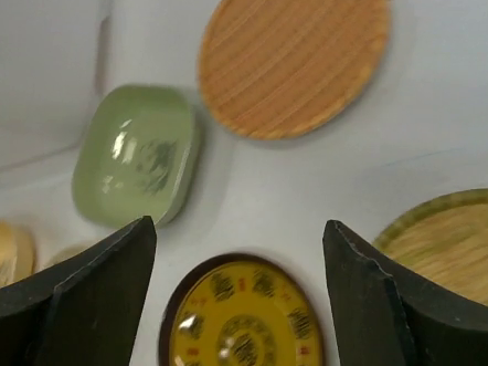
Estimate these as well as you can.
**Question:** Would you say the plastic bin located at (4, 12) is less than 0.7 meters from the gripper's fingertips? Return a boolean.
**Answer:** true

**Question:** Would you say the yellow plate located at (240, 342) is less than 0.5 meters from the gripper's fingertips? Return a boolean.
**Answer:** true

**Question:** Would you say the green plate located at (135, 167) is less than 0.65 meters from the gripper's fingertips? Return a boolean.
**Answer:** true

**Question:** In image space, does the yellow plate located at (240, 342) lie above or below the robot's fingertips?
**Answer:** below

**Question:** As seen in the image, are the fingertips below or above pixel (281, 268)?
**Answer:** above

